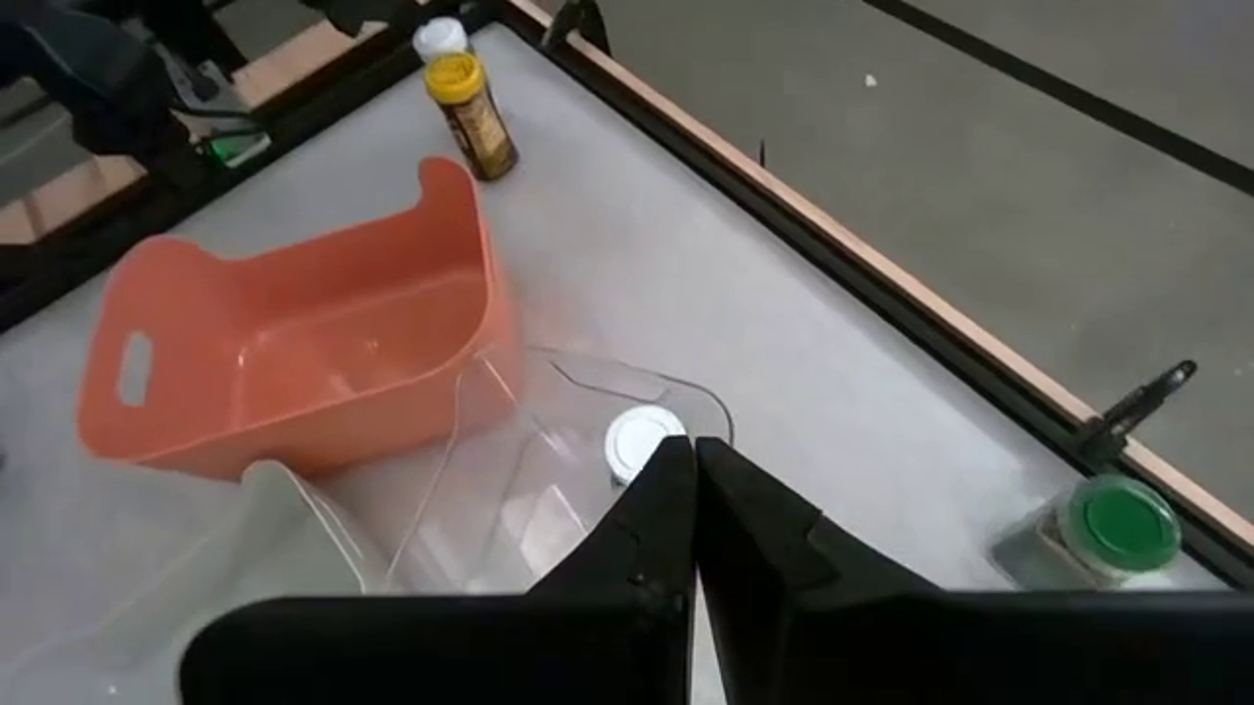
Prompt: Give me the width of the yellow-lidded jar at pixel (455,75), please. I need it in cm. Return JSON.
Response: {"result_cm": 4.1}

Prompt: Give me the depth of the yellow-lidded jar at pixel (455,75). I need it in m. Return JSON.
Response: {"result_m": 0.506}

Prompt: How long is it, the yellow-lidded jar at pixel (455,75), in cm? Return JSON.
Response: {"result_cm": 11.2}

